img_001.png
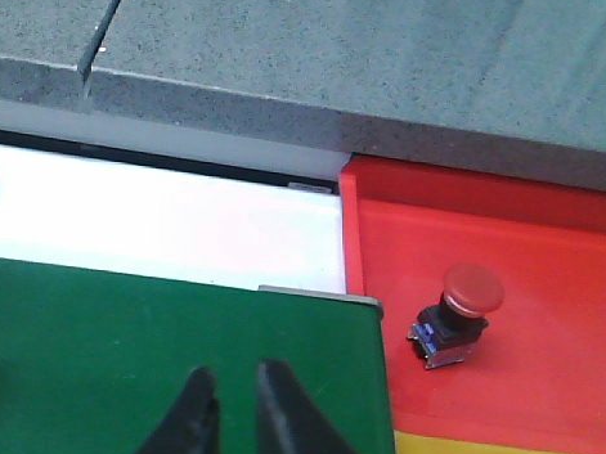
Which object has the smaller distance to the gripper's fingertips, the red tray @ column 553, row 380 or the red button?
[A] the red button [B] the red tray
A
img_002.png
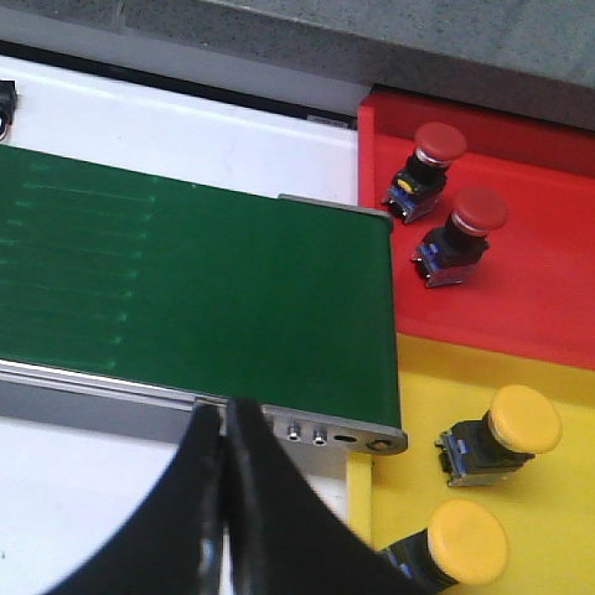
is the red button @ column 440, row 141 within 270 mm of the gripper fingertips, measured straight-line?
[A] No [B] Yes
A
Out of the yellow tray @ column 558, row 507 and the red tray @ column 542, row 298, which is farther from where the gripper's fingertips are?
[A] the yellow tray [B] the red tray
B
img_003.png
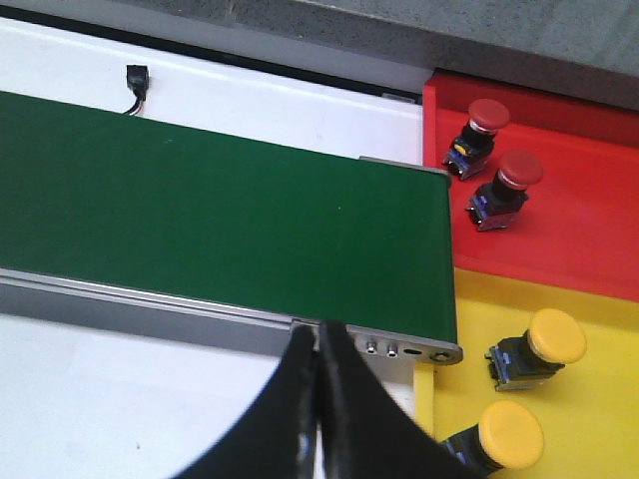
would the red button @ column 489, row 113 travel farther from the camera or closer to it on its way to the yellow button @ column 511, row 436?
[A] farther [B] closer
B
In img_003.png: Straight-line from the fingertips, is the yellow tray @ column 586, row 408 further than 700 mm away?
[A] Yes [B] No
B
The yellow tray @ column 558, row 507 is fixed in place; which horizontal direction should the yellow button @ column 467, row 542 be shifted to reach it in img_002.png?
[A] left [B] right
B
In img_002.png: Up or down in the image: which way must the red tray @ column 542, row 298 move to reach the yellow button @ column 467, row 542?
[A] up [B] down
B
